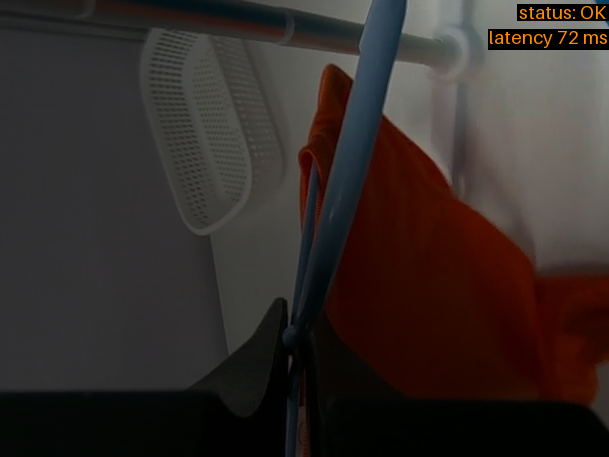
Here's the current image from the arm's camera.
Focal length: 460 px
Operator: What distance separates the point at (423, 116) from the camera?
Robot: Maybe 20.7 in.
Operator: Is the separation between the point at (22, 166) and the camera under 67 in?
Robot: Yep.
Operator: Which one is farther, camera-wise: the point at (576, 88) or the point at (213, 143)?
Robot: the point at (213, 143)
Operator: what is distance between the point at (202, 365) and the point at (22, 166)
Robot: Around 19.2 in.
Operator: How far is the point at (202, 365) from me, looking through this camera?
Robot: That's 36.2 in.
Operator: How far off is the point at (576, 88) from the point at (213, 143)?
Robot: The distance is about 23.5 in.
